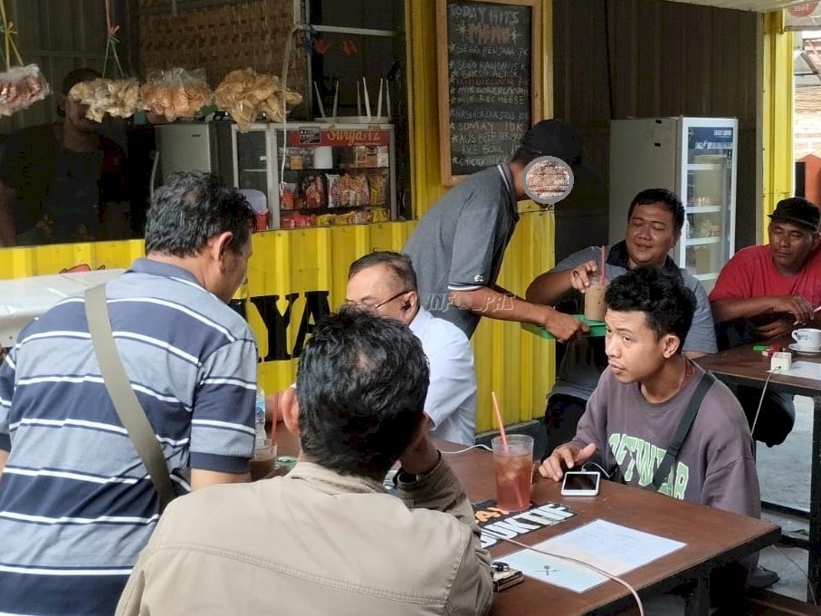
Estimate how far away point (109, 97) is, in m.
5.355
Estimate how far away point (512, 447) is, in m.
2.842
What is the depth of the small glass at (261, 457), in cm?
292.6
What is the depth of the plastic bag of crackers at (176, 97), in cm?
541.8
